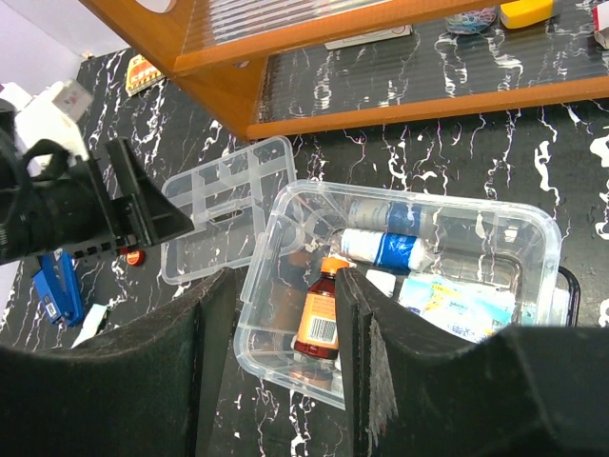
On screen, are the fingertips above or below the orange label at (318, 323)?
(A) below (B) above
B
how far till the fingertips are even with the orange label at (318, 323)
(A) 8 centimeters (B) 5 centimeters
A
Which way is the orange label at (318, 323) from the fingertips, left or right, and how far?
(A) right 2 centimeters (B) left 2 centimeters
A
